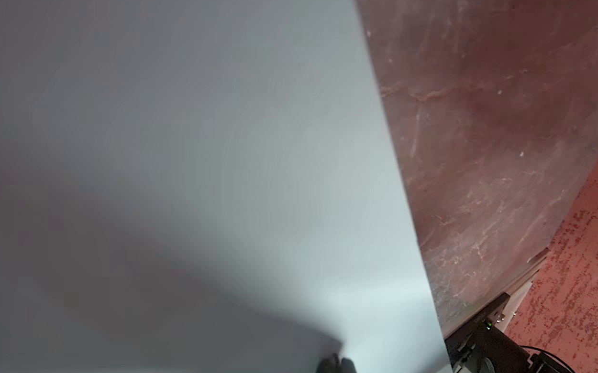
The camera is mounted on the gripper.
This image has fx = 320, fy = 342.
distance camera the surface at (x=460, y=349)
around 35.9 cm
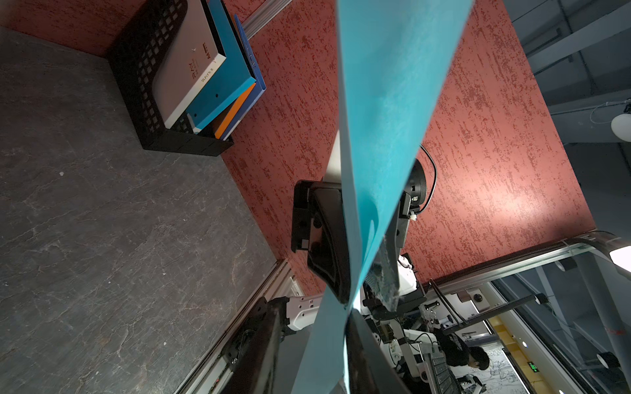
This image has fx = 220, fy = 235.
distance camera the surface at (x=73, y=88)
around 47.3 cm
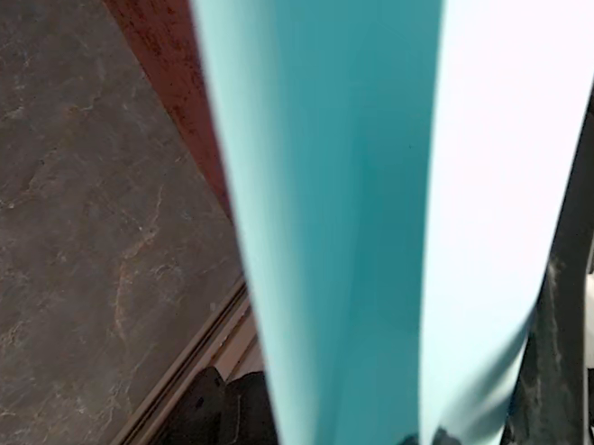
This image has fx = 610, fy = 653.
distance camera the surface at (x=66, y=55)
around 70.2 cm
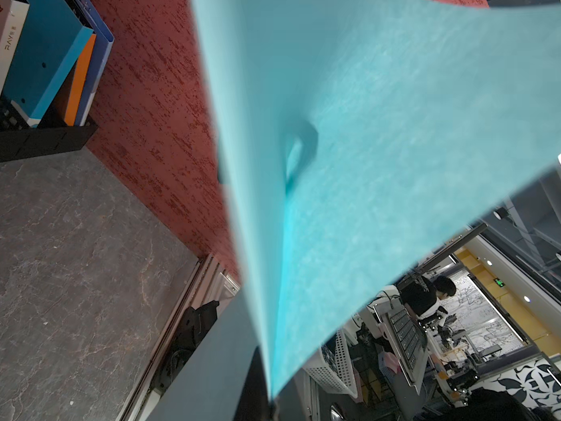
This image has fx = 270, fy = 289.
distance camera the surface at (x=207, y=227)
around 85.2 cm
